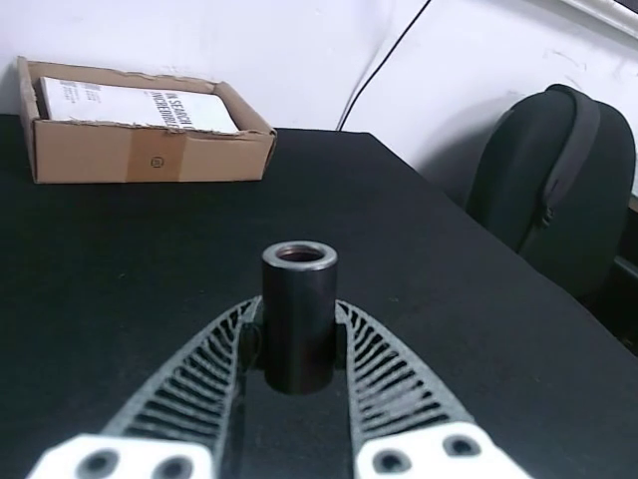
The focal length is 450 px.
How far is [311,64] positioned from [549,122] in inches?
18.37

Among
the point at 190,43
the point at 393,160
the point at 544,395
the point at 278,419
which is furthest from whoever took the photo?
the point at 393,160

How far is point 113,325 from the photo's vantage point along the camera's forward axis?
0.258 meters

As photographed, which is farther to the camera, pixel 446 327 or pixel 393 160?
pixel 393 160

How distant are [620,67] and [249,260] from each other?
122.7cm

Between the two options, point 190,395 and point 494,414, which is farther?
point 494,414

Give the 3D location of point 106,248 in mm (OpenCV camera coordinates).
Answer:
(-140, 10, 306)

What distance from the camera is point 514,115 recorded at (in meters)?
0.759

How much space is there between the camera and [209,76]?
1.573 ft

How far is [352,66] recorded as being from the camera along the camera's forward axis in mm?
599

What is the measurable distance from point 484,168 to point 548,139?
0.136 metres

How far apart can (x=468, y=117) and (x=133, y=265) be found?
2.375ft

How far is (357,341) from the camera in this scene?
0.112 m

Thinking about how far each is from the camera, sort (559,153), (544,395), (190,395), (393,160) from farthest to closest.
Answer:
(559,153) → (393,160) → (544,395) → (190,395)

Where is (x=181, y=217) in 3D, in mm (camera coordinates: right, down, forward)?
(-106, -13, 360)

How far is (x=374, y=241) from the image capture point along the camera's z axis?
42.1cm

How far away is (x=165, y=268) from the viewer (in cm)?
30.8

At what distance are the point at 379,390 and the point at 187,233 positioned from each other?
0.278m

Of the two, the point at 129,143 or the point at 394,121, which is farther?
the point at 394,121

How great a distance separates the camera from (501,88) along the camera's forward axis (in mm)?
861

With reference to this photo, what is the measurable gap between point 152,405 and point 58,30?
0.394m

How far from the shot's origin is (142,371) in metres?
0.240

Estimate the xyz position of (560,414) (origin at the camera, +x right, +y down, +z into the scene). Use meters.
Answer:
(0.168, 0.124, 0.310)
